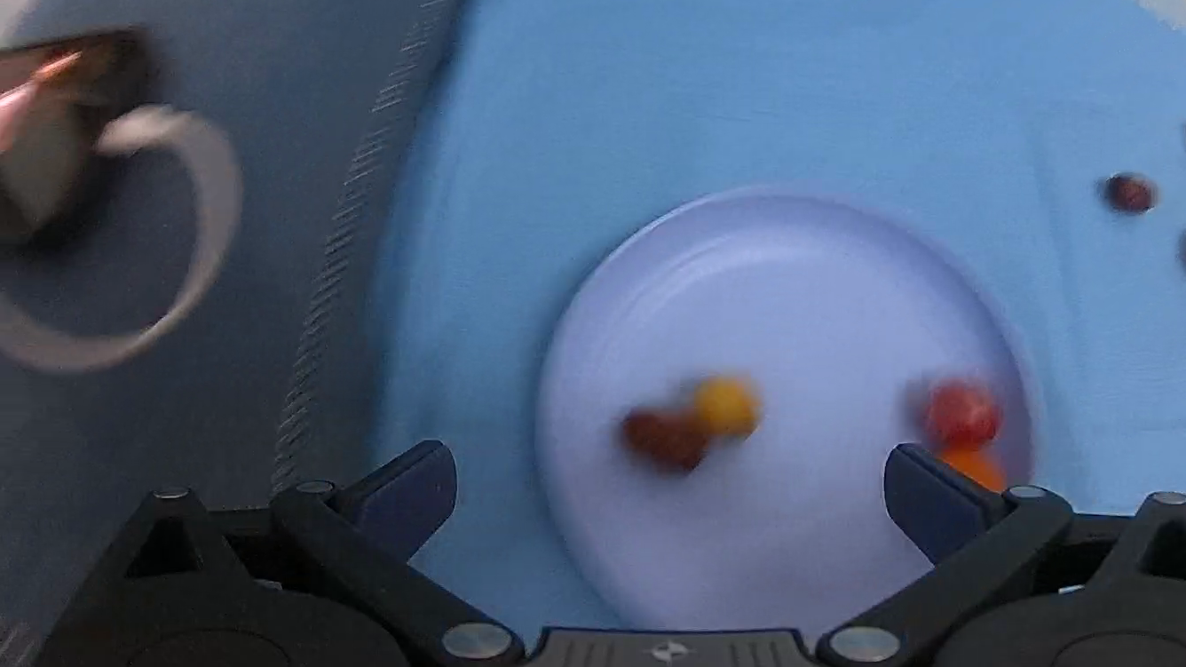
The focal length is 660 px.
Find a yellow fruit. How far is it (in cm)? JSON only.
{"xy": [726, 407], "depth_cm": 24.4}
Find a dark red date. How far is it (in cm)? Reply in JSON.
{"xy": [664, 440], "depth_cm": 24.2}
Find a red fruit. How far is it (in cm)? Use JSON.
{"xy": [961, 413], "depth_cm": 24.5}
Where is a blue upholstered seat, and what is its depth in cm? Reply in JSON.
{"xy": [251, 7], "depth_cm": 19.3}
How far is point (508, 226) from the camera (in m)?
0.299
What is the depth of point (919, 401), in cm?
26.5
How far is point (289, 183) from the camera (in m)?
0.213
